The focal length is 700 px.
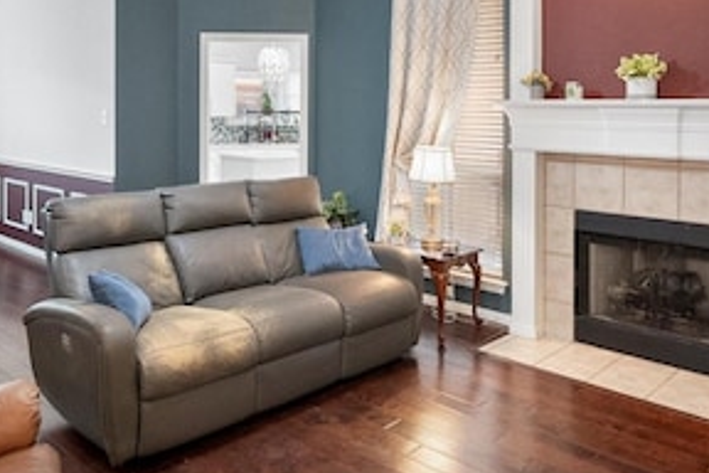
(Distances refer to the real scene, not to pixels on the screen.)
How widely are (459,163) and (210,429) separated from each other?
2.74m

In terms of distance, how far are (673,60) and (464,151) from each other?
4.98ft

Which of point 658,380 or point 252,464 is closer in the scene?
point 252,464

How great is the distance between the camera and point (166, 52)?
222 inches

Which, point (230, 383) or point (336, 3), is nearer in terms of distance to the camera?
point (230, 383)

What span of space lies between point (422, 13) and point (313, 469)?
3310 mm

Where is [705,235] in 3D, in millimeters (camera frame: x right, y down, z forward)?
(1945, -42, 4143)

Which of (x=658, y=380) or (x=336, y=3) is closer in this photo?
(x=658, y=380)

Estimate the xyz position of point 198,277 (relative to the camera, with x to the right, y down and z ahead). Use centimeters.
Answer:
(-86, 20, 386)

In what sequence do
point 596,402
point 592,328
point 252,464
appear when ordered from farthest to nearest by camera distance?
point 592,328 → point 596,402 → point 252,464

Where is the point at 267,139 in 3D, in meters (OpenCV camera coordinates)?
(-0.91, -1.02, 7.06)

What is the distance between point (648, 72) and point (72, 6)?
15.2 ft

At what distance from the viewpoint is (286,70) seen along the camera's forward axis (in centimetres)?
676

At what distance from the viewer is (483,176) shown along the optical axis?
16.7ft

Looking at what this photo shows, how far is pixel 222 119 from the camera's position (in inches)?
267

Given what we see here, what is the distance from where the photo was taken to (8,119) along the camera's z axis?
22.8 ft

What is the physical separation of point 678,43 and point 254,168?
3.99 m

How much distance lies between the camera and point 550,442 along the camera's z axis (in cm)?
343

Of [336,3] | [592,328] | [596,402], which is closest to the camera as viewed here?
[596,402]

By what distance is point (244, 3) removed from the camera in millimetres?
5724

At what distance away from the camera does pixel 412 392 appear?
3.93 meters

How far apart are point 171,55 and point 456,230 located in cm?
274

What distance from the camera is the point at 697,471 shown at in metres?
3.22
